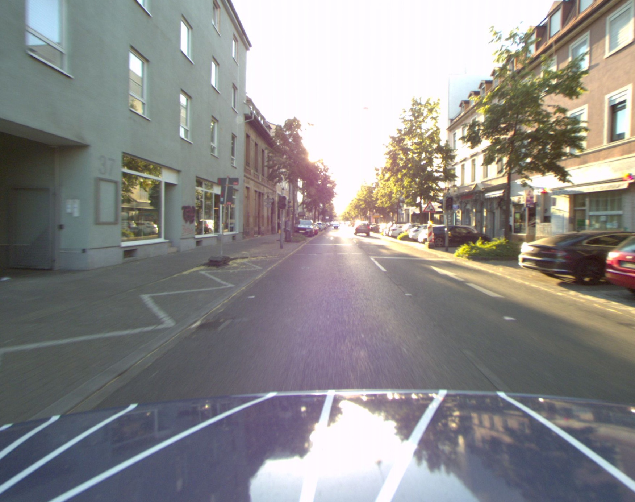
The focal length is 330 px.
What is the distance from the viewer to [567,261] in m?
8.37

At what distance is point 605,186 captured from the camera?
14206mm

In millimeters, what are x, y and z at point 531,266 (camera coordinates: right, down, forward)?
(6079, 437, 9144)

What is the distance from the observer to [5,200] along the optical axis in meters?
8.62

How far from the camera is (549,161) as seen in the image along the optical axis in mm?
13053

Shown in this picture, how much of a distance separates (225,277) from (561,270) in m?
9.14

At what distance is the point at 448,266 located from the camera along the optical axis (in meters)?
12.6

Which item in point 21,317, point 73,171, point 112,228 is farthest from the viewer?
point 112,228

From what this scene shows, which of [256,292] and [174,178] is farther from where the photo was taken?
[174,178]

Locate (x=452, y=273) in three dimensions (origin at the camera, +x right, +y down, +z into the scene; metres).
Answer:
(4.61, 0.72, 11.05)

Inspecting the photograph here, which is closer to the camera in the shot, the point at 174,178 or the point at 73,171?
the point at 73,171

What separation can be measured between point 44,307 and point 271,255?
1004 centimetres

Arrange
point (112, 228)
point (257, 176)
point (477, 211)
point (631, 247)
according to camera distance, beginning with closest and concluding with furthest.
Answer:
point (631, 247)
point (112, 228)
point (257, 176)
point (477, 211)

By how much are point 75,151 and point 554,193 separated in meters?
21.5

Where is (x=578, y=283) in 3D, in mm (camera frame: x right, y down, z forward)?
(6881, 850, 8454)

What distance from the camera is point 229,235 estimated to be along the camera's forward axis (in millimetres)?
19819

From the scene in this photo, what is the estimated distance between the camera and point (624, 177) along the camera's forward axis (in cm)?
1283

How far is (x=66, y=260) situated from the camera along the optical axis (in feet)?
28.4

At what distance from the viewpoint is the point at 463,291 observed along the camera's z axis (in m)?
7.98

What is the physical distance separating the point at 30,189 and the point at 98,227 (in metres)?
1.78

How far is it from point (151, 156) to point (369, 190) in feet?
178

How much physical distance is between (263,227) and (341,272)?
64.1 ft

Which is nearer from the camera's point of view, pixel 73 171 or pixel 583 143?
pixel 73 171
